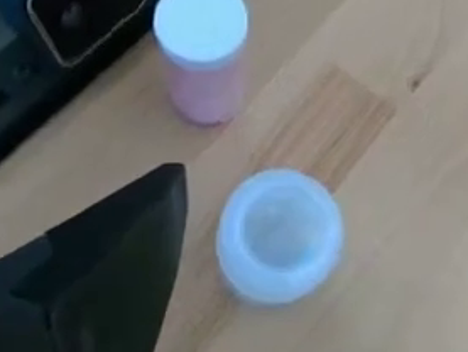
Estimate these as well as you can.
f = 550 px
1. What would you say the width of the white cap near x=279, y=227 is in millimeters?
Something like 32 millimetres.
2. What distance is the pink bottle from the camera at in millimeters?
The pink bottle sits about 157 millimetres away.
